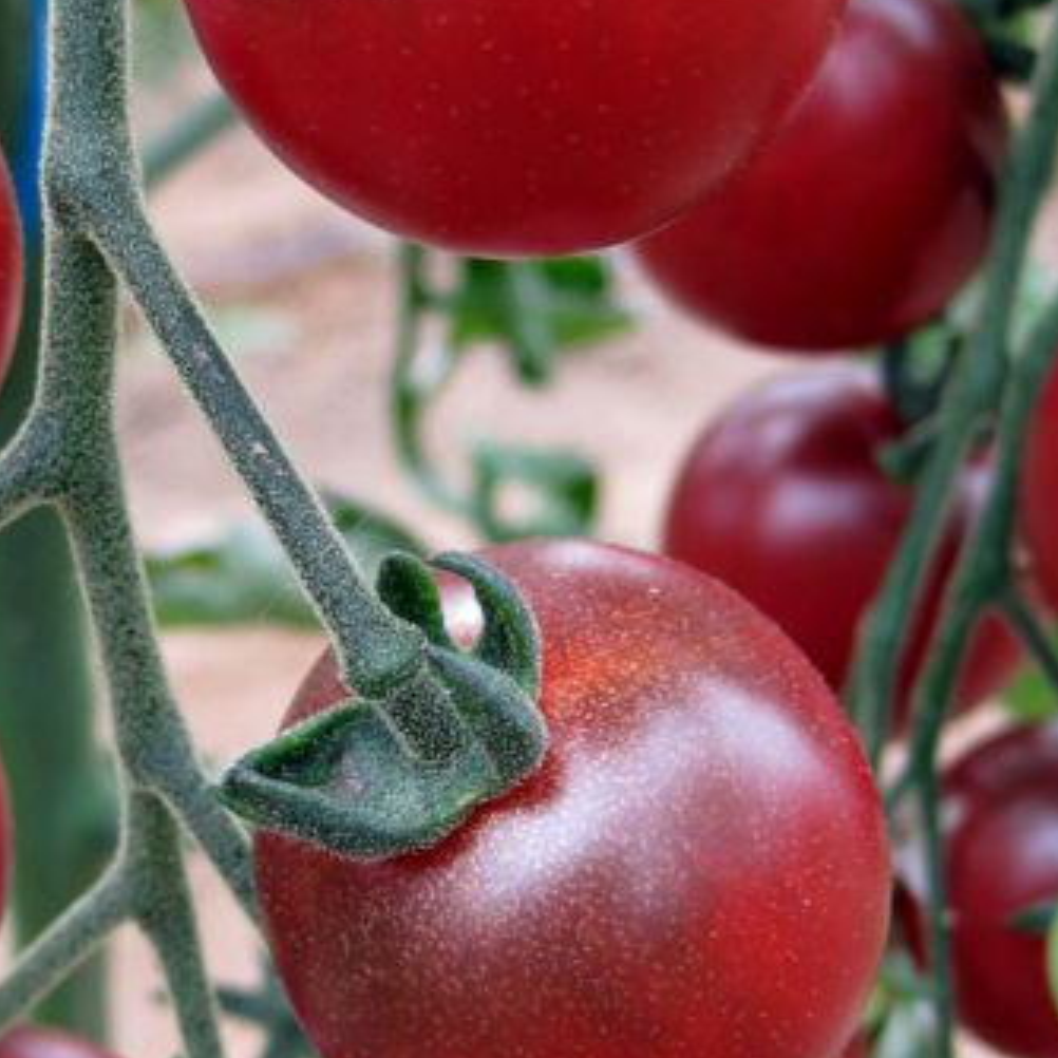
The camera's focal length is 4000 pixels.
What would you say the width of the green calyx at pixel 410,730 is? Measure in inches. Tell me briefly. Width-wise, the green calyx at pixel 410,730 comes in at 0.7 in.
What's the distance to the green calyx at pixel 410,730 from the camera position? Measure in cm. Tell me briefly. The depth of the green calyx at pixel 410,730 is 20.9 cm.
